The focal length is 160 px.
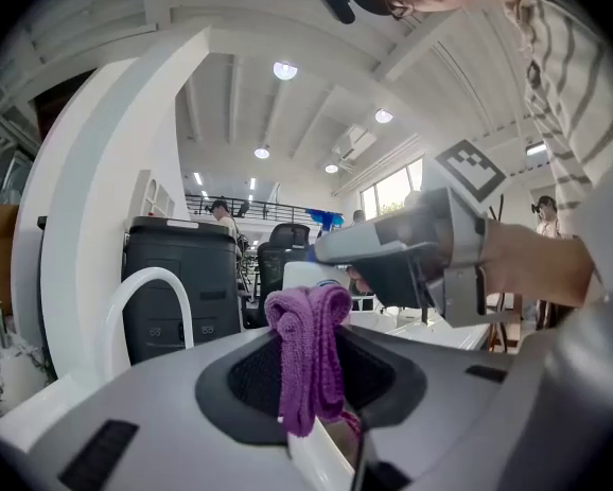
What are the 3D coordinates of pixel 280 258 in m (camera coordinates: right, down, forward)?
(-0.171, 0.084, 1.042)

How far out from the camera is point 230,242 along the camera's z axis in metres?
0.753

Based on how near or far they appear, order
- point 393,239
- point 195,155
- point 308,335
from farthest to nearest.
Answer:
point 195,155, point 393,239, point 308,335

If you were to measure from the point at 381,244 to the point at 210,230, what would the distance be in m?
0.698

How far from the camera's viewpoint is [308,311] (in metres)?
0.081

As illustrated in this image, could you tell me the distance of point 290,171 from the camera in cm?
616.2

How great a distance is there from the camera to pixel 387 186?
5514 millimetres

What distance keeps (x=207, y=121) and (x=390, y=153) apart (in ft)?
20.532

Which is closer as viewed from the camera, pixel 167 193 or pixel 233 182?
pixel 167 193

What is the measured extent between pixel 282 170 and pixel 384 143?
388.3cm

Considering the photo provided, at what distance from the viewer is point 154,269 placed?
14.5 cm

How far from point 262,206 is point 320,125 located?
367.3cm

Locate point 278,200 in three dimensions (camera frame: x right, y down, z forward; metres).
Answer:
(-1.106, -1.767, 6.167)

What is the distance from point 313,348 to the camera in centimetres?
7.7

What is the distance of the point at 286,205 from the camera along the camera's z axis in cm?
633.6

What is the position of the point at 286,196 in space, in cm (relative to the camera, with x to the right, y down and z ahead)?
(-78.4, -196.9, 627.7)

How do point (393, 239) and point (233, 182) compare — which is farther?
point (233, 182)

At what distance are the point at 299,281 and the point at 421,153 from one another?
579.2 cm

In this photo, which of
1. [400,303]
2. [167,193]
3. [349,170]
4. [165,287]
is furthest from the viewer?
[349,170]

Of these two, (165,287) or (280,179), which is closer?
(165,287)

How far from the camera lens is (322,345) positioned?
7.8cm

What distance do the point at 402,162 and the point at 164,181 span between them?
6.279 meters

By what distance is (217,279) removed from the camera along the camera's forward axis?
2.206 feet
